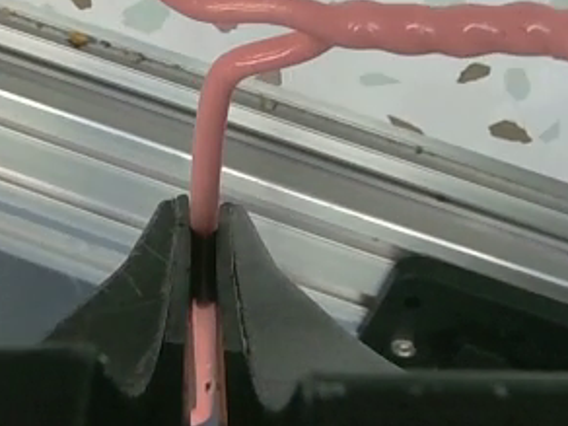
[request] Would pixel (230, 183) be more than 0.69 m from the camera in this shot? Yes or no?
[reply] No
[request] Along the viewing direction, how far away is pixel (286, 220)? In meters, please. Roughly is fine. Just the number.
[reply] 0.30
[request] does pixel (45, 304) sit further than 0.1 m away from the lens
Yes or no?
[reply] Yes
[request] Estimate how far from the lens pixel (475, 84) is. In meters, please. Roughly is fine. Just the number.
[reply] 0.24
